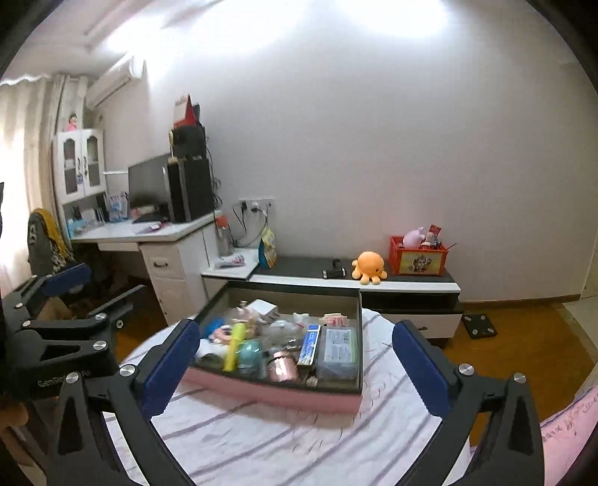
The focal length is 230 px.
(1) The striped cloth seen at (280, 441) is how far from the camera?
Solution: Looks like 209 mm.
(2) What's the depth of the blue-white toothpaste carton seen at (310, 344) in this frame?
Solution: About 315 mm.
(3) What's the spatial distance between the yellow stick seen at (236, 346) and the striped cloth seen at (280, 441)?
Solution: Estimated: 156 mm.
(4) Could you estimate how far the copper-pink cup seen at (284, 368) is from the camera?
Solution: Estimated at 273 mm.
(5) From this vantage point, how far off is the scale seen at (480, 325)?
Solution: Roughly 1156 mm from the viewpoint.
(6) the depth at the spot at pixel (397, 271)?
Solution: About 1184 mm from the camera.
